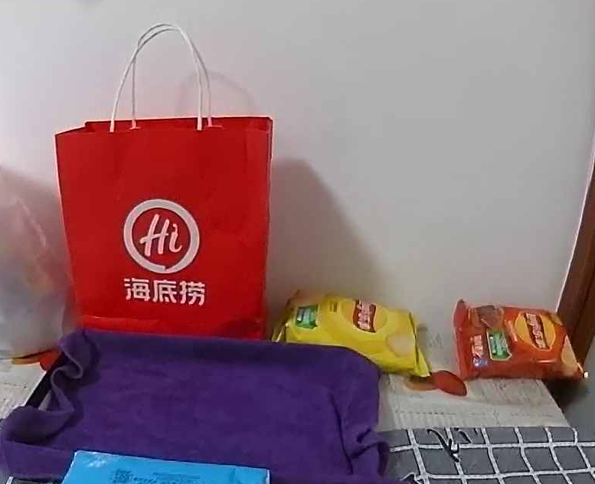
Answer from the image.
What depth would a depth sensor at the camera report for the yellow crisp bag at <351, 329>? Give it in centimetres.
55.3 cm, roughly.
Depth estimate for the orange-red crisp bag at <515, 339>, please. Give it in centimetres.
About 57.0 cm from the camera.
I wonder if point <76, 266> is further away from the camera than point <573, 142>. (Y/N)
N
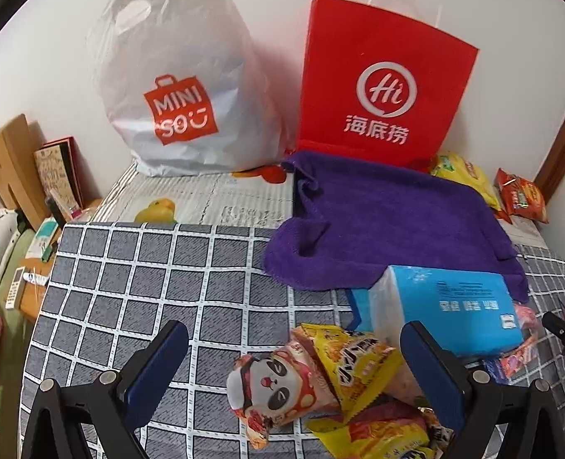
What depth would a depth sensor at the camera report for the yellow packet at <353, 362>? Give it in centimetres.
15.0 cm, roughly.
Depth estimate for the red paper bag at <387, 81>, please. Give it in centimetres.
About 28.0 cm from the camera.
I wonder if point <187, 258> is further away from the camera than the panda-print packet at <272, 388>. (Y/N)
Y
